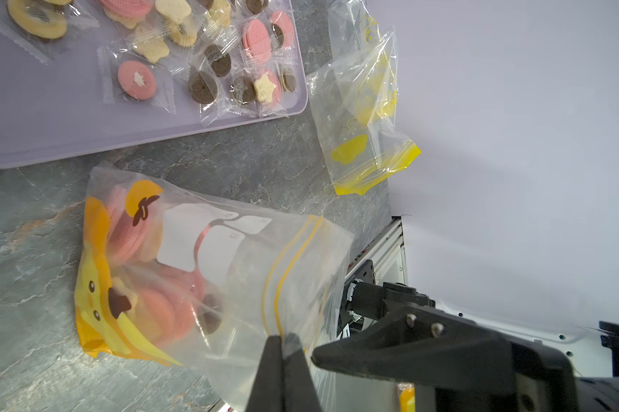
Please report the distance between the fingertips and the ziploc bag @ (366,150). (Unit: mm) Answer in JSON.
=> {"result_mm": 355}
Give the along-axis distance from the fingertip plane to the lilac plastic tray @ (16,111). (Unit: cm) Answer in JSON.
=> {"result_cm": 12.1}
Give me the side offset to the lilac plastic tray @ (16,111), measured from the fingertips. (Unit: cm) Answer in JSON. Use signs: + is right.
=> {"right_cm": -18.4}
